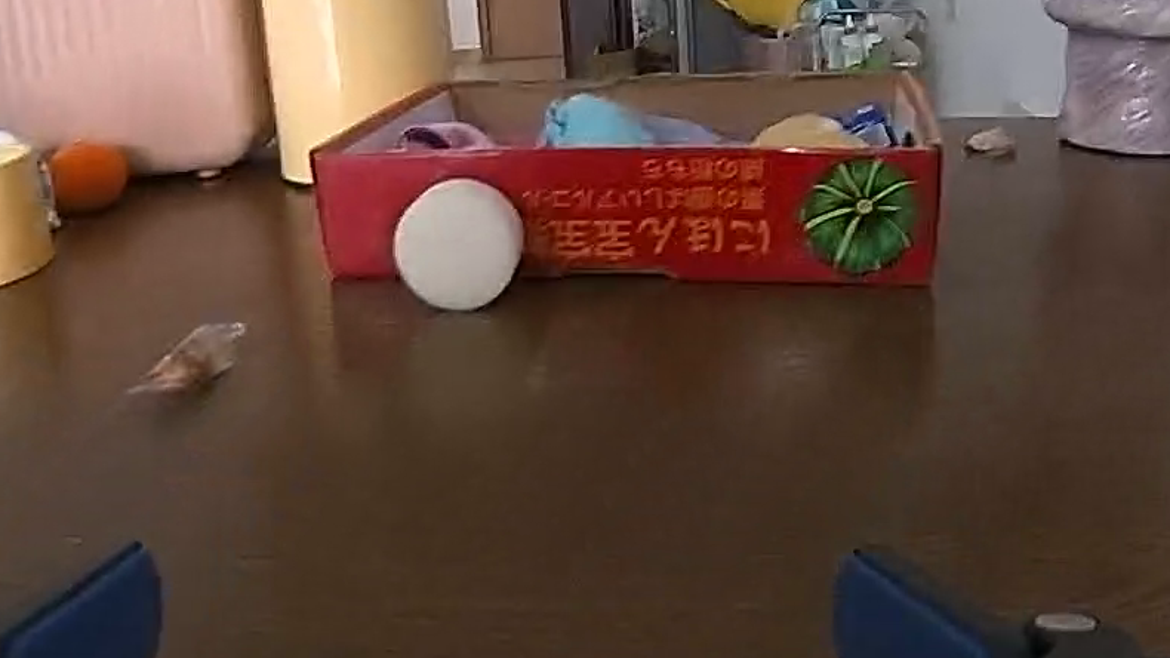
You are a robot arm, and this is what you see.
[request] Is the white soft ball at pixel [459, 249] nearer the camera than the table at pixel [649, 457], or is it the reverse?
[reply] the table
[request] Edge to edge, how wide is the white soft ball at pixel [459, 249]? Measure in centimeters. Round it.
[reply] 7 centimeters
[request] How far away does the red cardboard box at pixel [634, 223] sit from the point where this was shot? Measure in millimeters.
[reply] 551 millimeters
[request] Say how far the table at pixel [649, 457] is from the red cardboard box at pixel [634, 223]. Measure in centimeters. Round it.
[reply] 18 centimeters
